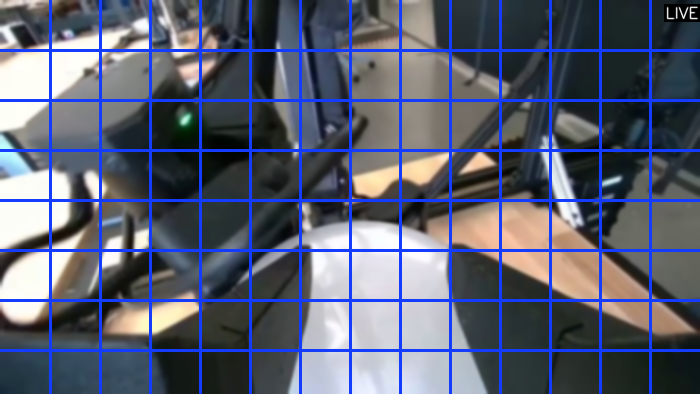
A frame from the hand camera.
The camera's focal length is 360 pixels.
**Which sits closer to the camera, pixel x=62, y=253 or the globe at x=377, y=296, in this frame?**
the globe at x=377, y=296

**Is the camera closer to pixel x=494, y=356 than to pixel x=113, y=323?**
yes

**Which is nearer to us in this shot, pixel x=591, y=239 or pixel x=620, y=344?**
pixel x=620, y=344

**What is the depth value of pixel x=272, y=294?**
about 7.1 centimeters

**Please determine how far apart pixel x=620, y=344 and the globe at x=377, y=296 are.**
about 7.5 centimeters

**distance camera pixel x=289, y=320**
about 7.9 centimeters

